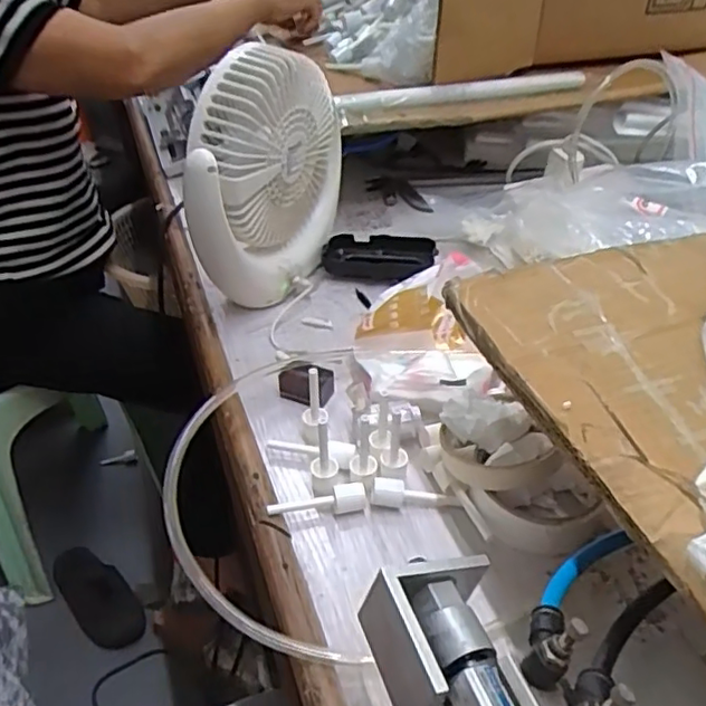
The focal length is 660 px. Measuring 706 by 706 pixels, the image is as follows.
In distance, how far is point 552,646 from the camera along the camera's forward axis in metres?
0.257

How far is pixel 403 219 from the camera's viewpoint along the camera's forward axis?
0.766m

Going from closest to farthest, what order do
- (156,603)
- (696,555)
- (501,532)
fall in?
(696,555)
(501,532)
(156,603)

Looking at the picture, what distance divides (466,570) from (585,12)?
2.396ft

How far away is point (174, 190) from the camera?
2.786ft

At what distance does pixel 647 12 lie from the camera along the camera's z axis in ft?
2.629

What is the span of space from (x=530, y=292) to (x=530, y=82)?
0.439 metres

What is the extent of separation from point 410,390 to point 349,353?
66 mm

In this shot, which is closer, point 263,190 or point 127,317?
point 263,190

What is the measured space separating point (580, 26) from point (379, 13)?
0.244m

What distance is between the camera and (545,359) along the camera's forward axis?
35.1cm

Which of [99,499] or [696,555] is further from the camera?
[99,499]

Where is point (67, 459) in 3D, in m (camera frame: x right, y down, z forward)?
(-0.647, 0.242, 1.506)

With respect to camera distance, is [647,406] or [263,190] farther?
[263,190]

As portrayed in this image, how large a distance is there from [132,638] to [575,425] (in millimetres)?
1030

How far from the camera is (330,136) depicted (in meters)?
0.628

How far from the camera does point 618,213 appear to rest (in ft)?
1.986

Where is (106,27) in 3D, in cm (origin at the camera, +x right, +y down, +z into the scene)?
(-26.4, -34.9, 71.0)

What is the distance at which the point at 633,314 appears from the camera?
37.9 centimetres

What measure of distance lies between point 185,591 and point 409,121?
821 millimetres

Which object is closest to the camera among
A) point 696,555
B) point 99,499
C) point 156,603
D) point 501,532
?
point 696,555

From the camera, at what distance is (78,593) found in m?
1.161

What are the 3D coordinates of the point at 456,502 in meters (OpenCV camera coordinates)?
(0.070, 0.101, 0.447)
